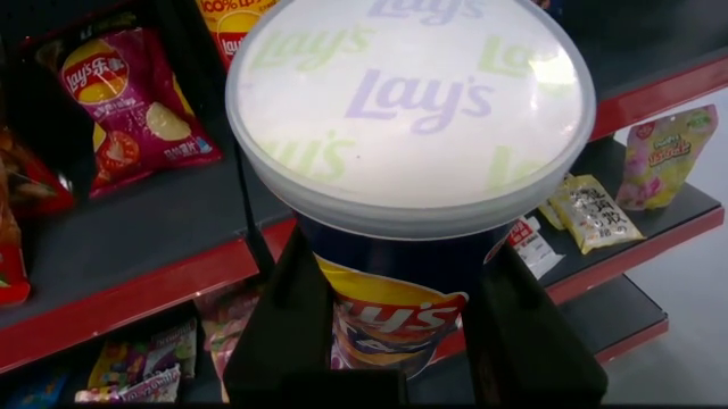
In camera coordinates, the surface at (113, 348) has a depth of 0.77m.
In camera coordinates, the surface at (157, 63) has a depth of 0.47m.
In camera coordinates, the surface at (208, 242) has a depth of 0.37m.
